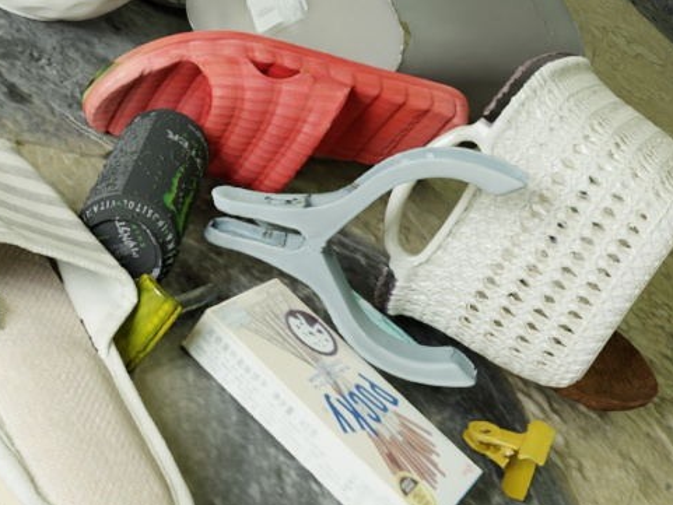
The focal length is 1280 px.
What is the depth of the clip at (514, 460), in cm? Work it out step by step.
Opposite edges: (462, 434), (555, 434)
Actual size across the line of sight ≈ 5.2 cm
Apparent size = 555 − 462 = 93 px
Depth = focal length × actual size / apparent size = 1280 × 5.2 / 93 = 71.6 cm
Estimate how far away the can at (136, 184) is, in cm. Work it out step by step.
Opposite edges: (187, 116), (118, 262)
Actual size across the line of sight ≈ 8.4 cm
Apparent size = √((187 − 118)² + (262 − 116)²) = 161 px
Depth = focal length × actual size / apparent size = 1280 × 8.4 / 161 = 66.8 cm
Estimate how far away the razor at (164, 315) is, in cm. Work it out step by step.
Opposite edges: (124, 365), (216, 287)
Actual size across the line of sight ≈ 5.9 cm
Apparent size = √((216 − 124)² + (365 − 287)²) = 121 px
Depth = focal length × actual size / apparent size = 1280 × 5.9 / 121 = 62.4 cm
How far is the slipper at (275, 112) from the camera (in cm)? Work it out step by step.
Opposite edges: (84, 97), (467, 119)
Actual size across the line of sight ≈ 23.0 cm
Apparent size = √((467 − 84)² + (119 − 97)²) = 384 px
Depth = focal length × actual size / apparent size = 1280 × 23.0 / 384 = 76.7 cm
